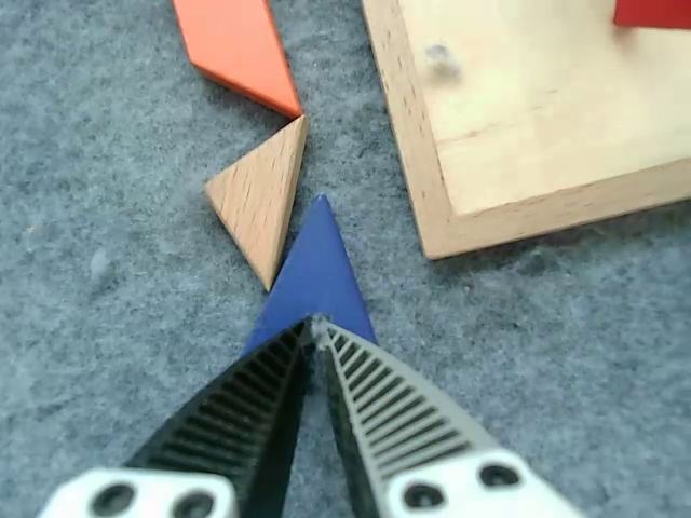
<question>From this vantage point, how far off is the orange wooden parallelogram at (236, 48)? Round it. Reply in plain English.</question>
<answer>About 5 inches from the camera.</answer>
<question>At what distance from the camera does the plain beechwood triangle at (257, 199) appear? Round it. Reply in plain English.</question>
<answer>5 inches, roughly.</answer>
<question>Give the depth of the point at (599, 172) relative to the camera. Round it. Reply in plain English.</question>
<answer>About 5 inches.</answer>
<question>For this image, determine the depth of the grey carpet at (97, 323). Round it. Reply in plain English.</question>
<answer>Roughly 6 inches from the viewpoint.</answer>
